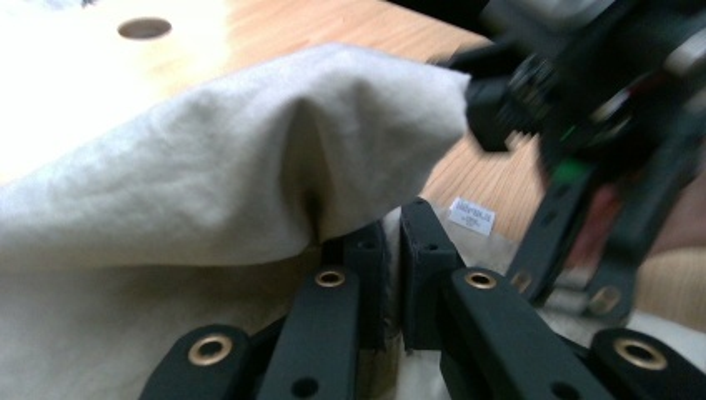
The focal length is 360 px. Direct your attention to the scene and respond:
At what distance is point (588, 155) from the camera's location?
12.2 centimetres

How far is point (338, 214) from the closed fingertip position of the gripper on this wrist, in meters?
0.03

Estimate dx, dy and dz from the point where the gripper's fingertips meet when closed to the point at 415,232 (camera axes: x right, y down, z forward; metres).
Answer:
(0.006, 0.000, -0.024)

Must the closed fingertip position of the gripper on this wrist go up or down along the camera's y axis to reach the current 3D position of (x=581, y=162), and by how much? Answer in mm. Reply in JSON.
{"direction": "up", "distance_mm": 20}

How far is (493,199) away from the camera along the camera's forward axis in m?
0.25

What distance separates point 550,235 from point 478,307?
6.6 cm

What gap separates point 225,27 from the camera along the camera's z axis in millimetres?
378

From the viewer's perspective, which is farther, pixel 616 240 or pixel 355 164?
pixel 616 240

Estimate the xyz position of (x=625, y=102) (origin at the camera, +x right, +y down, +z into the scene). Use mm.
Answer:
(86, -31, 113)

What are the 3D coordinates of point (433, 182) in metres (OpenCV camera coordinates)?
(0.057, -0.013, 0.255)

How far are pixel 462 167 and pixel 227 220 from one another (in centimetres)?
22.2

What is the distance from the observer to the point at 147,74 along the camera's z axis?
1.020 ft

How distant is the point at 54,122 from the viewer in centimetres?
26.1

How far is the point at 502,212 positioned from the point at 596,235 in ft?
0.40

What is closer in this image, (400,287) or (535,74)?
(400,287)

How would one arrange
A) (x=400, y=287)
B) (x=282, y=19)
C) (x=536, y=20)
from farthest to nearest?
1. (x=282, y=19)
2. (x=536, y=20)
3. (x=400, y=287)

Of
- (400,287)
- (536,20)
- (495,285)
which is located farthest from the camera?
(536,20)

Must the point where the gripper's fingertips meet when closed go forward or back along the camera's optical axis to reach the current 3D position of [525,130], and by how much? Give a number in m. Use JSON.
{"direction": "forward", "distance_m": 0.032}

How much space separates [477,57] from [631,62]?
73 mm

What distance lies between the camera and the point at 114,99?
0.934ft

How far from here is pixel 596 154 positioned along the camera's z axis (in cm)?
12.0

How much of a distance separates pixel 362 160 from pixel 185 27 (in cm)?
38.4

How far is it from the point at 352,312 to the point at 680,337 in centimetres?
22.3

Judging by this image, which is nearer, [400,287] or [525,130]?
[400,287]

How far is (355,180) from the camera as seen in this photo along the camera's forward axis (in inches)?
3.05

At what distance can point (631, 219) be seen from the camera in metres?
0.11

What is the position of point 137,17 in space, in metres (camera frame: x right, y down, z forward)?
(-0.227, -0.192, 0.377)
